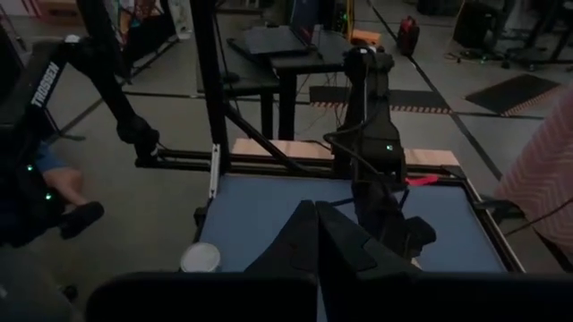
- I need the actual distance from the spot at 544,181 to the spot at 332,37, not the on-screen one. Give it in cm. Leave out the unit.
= 148.1
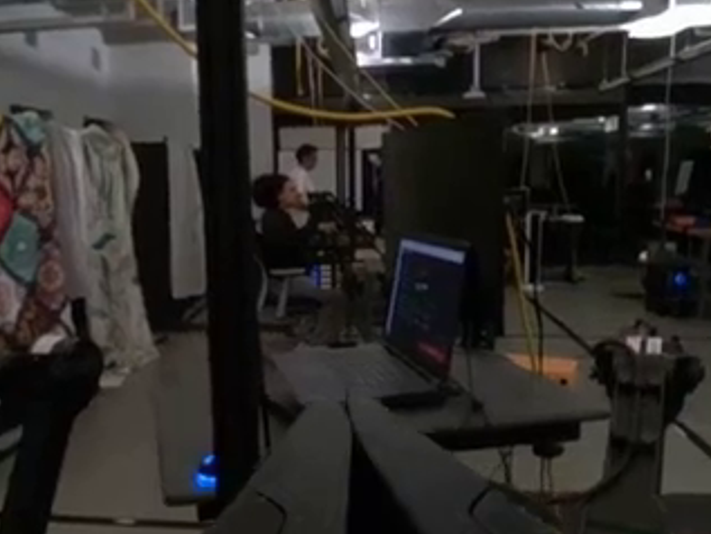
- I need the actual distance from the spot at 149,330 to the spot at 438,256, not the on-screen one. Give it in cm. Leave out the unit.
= 393.4
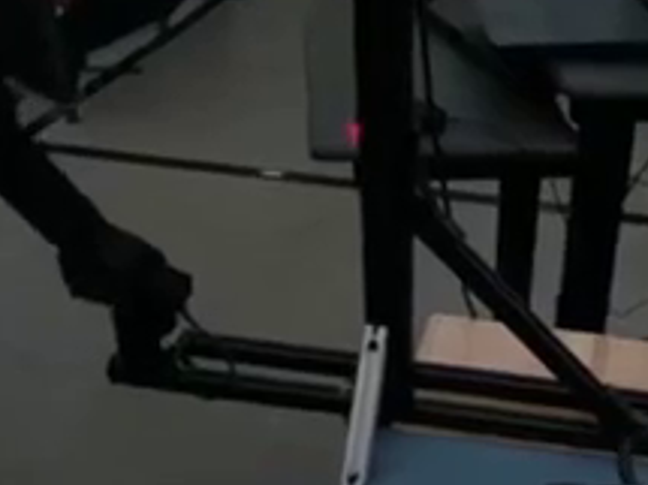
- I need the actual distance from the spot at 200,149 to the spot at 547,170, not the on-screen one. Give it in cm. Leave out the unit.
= 229.3
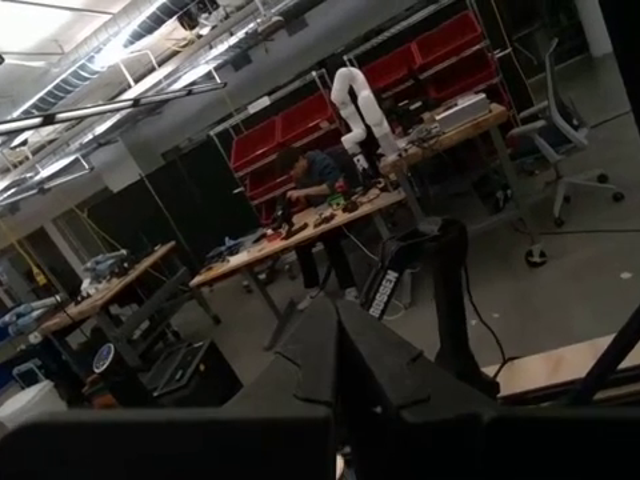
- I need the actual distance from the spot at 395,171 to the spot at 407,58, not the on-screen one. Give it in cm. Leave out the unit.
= 155.6
